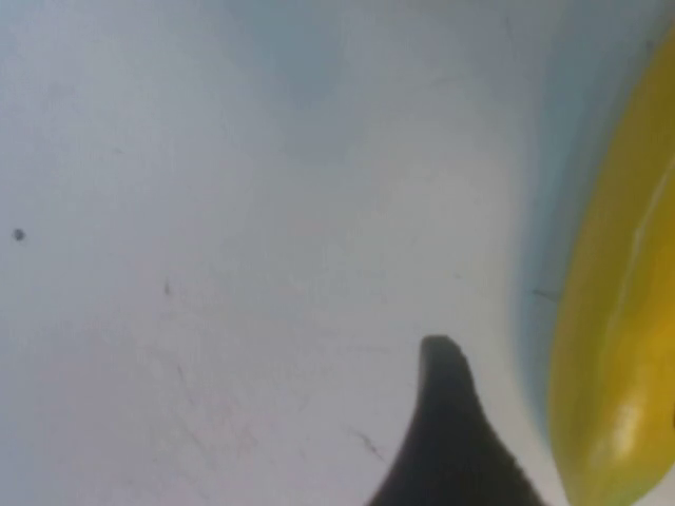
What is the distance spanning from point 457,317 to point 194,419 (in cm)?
8.9

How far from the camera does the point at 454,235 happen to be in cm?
18.9

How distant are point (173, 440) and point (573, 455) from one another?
4.73 inches

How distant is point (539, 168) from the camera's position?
0.606 ft

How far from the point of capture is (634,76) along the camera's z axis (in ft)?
0.590

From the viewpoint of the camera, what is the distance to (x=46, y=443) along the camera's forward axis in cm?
21.1

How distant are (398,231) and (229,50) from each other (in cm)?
7.4

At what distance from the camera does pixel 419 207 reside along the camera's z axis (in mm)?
190

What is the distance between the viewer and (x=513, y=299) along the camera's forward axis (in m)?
0.189

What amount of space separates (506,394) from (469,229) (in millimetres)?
51

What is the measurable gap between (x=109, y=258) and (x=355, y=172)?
0.269 feet

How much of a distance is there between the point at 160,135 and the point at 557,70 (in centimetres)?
11.8

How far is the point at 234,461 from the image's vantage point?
0.205m

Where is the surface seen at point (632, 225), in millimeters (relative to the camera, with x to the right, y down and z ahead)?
(68, -10, 149)

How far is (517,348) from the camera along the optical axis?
19.1 cm

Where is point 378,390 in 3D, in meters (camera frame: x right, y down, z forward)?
(0.013, 0.038, 0.197)

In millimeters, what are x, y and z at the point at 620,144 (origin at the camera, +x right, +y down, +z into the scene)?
(72, -31, 164)

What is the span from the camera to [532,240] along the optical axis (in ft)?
0.614
